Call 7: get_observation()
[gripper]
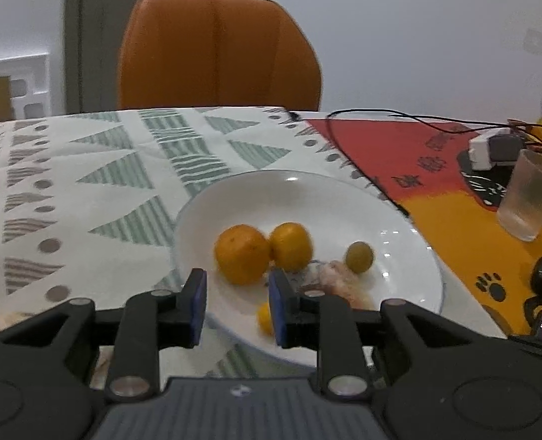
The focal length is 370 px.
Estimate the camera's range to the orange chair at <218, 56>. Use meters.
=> approximately 0.767 m
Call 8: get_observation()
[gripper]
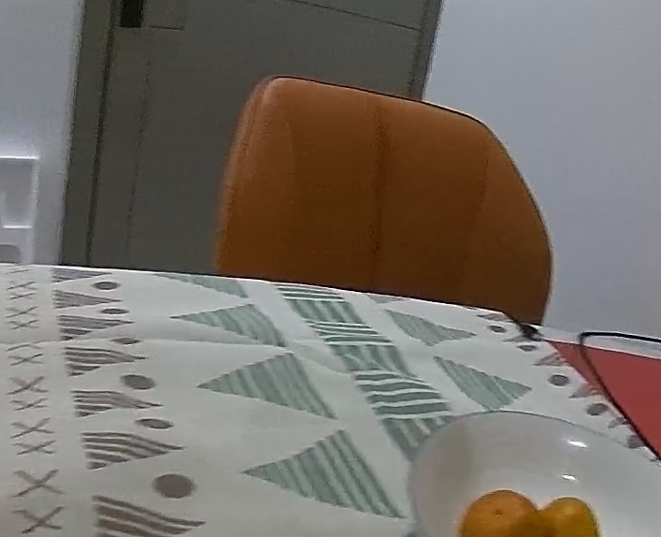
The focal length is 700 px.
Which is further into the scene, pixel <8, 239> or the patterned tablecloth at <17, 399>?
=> pixel <8, 239>
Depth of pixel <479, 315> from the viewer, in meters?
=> approximately 0.643 m
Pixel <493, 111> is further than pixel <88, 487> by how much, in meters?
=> approximately 1.306 m
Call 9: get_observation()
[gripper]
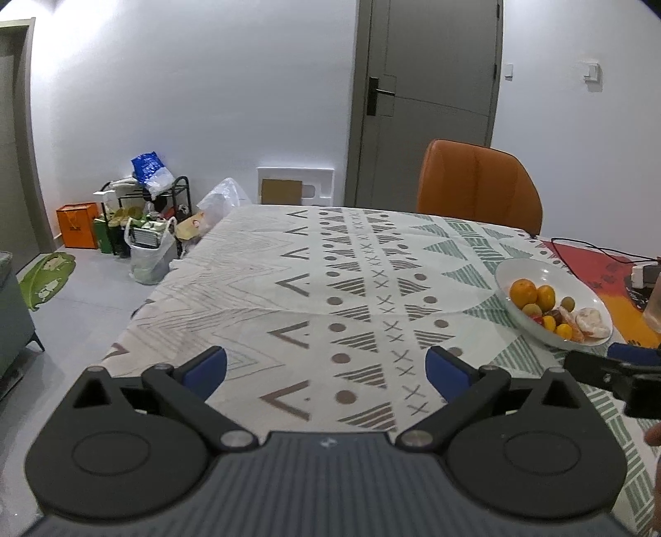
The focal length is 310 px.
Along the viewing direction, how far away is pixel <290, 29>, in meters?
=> approximately 1.313 m
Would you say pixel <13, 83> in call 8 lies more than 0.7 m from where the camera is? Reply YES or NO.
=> YES
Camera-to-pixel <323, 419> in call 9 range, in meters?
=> approximately 0.235 m
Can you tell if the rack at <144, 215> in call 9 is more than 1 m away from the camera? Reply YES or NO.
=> YES
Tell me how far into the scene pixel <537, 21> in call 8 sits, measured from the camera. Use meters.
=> approximately 1.431 m
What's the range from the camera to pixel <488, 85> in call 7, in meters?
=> approximately 0.740 m
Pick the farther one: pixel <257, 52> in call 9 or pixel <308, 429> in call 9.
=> pixel <257, 52> in call 9
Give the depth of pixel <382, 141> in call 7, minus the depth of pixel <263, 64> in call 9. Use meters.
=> -0.847 m
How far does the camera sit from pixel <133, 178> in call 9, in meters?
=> approximately 1.621 m
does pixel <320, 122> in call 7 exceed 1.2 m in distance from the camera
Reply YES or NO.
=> NO
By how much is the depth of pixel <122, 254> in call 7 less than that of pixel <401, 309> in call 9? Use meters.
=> 0.096 m
